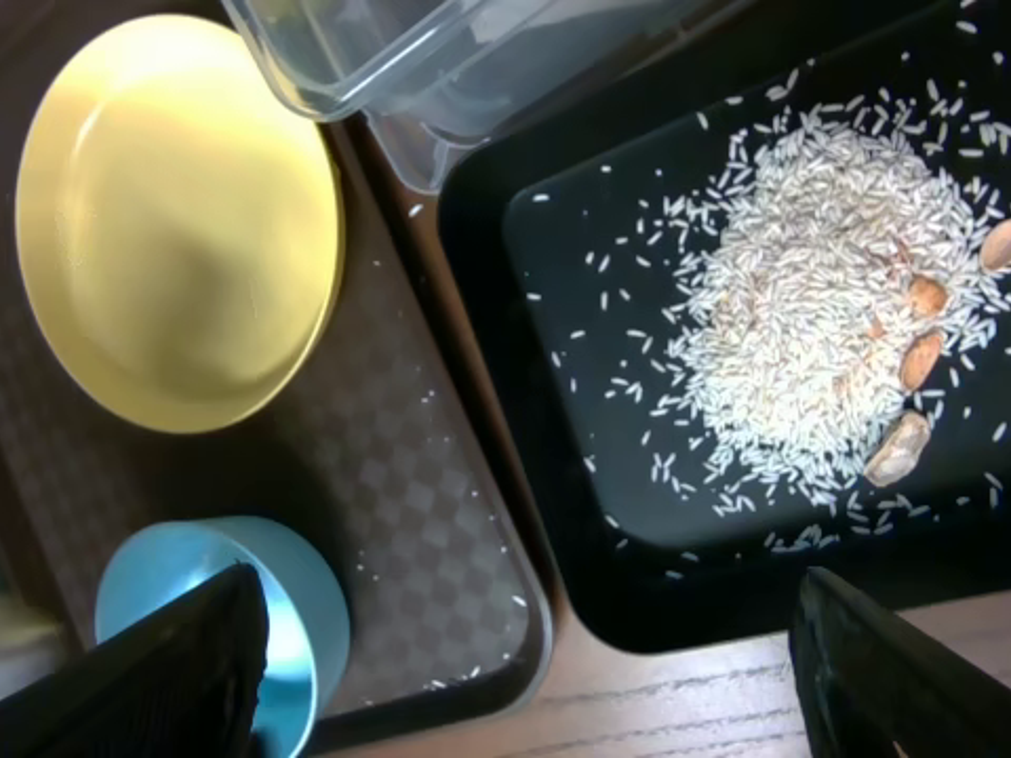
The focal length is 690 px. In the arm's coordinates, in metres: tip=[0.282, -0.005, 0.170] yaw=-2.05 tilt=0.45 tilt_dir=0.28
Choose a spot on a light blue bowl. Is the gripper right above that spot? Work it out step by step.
Light blue bowl: at (177, 550)
Going straight down, the gripper lands at: (670, 421)
Error right in the picture ~ -0.217 m
Error up in the picture ~ -0.069 m
Picture right, in the arm's axes = (cos(yaw), sin(yaw)) = (cos(-2.05), sin(-2.05)) = (-0.461, -0.887)
Picture up, in the arm's axes = (-sin(yaw), cos(yaw)) = (0.887, -0.461)
Move = error right * picture right + error up * picture up = -0.217 * (-0.461, -0.887) + (-0.069) * (0.887, -0.461) = (0.039, 0.224) m
Goal = tip + move = (0.282, -0.005) + (0.039, 0.224) = (0.321, 0.219) m
Distance to move = sqrt(0.039**2 + 0.224**2) = 0.227 m
Lined up (within 0.02 m)? 0.227 >= 0.02, so no
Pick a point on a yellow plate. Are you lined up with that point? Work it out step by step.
Yellow plate: at (177, 196)
Going straight down, the gripper lands at: (670, 421)
Error right in the picture ~ -0.230 m
Error up in the picture ~ 0.094 m
Picture right, in the arm's axes = (cos(yaw), sin(yaw)) = (cos(-2.05), sin(-2.05)) = (-0.461, -0.887)
Picture up, in the arm's axes = (-sin(yaw), cos(yaw)) = (0.887, -0.461)
Move = error right * picture right + error up * picture up = -0.230 * (-0.461, -0.887) + 0.094 * (0.887, -0.461) = (0.189, 0.161) m
Goal = tip + move = (0.282, -0.005) + (0.189, 0.161) = (0.471, 0.156) m
Distance to move = sqrt(0.189**2 + 0.161**2) = 0.248 m
Lined up (within 0.02 m)? 0.248 >= 0.02, so no
